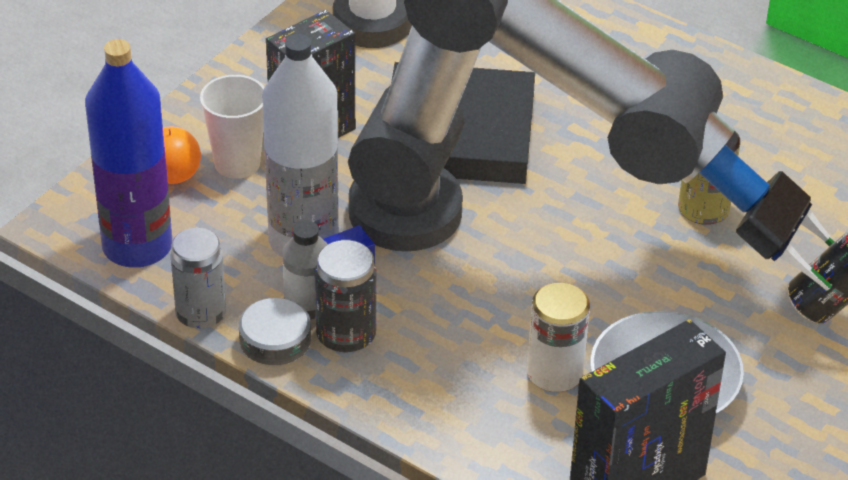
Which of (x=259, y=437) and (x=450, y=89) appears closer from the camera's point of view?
(x=259, y=437)

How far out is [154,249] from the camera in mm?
2662

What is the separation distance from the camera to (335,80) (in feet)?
9.122

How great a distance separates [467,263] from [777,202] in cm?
39.3

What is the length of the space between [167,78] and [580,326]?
164.3cm

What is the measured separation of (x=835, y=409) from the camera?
2523 millimetres

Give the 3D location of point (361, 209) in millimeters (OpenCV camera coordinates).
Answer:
(-78, -38, 2703)

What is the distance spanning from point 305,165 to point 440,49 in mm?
221

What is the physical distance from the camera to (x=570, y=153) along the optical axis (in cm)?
283.9

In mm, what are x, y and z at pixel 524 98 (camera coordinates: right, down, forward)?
(132, -186, 2859)

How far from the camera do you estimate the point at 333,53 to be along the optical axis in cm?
274.8

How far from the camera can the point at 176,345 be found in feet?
8.549

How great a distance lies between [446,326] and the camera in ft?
8.558

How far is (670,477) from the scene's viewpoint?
239.9 centimetres

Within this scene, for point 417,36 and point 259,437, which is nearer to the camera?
point 259,437

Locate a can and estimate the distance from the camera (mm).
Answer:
(274,331), 2549 mm

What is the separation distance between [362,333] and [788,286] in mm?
512

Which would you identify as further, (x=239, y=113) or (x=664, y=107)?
(x=239, y=113)

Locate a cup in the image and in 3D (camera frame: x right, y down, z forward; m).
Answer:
(234, 124), at (-0.237, -0.144, 2.714)
